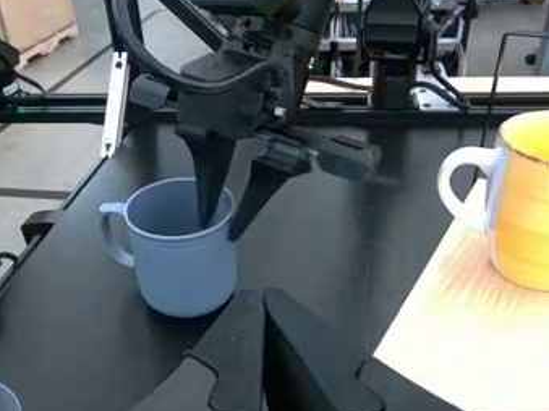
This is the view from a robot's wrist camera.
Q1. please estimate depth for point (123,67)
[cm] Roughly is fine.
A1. 69 cm

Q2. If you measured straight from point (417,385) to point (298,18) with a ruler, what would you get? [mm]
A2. 305 mm

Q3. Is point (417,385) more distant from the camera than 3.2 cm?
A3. yes

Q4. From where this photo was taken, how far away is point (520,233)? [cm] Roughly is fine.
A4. 36 cm

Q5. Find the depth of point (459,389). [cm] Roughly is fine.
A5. 31 cm

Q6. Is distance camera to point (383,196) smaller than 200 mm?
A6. no

